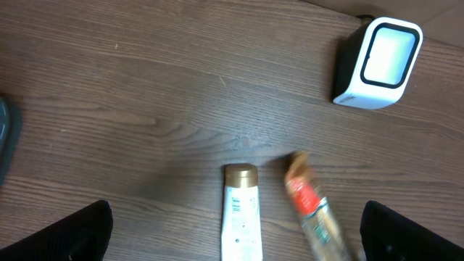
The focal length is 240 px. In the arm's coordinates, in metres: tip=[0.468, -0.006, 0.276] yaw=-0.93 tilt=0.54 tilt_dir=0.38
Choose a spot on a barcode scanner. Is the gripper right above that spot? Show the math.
Barcode scanner: at (10, 112)
Going straight down, the gripper lands at: (204, 163)
Error right in the image ≈ -0.283 m
Error up in the image ≈ 0.074 m
Image right, in the arm's axes = (cos(yaw), sin(yaw)) = (cos(-0.93), sin(-0.93)) = (0.598, -0.802)
Image up, in the arm's axes = (-sin(yaw), cos(yaw)) = (0.802, 0.598)
Move = error right · image right + error up · image up = -0.283 · (0.598, -0.802) + 0.074 · (0.802, 0.598) = (-0.110, 0.271) m
New position = tip + move = (0.468, -0.006) + (-0.110, 0.271) = (0.358, 0.265) m
Length of the move = √((-0.110)² + 0.271²) = 0.292 m
Lined up (within 0.02 m)? 0.292 ≥ 0.02, so no
